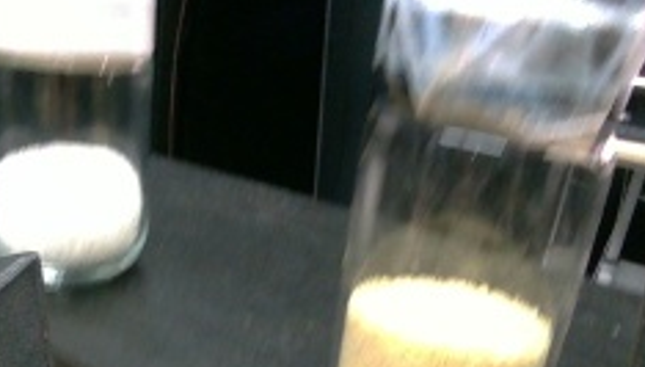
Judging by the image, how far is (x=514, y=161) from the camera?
0.12 m

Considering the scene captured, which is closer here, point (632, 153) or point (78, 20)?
point (78, 20)

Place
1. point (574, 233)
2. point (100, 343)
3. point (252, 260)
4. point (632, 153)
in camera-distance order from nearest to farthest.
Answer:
1. point (574, 233)
2. point (100, 343)
3. point (252, 260)
4. point (632, 153)

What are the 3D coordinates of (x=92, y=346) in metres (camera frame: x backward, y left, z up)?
(-0.175, 0.070, -0.050)

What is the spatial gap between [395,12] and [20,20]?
0.11 meters

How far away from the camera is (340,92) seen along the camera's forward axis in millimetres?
1563

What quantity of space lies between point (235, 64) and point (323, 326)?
134.6 centimetres

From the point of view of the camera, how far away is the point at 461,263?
0.13 meters

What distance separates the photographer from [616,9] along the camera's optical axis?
0.12m

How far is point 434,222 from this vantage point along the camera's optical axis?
0.13m

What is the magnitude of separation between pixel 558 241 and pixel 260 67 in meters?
1.39

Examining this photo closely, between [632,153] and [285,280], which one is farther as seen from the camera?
[632,153]

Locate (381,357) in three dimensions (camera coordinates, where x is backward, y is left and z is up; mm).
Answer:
(-144, -14, -42)

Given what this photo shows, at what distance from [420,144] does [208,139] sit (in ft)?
4.84

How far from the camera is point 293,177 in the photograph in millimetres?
1505

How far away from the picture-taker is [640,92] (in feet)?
5.47

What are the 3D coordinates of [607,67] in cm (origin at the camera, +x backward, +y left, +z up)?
(-12.0, -5.4, 2.2)

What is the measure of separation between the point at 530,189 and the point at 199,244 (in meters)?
0.17

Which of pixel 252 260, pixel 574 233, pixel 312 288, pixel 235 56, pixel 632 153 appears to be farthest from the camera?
pixel 235 56

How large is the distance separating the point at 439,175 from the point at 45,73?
125 millimetres

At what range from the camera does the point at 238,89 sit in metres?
1.50

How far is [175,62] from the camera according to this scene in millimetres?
1483
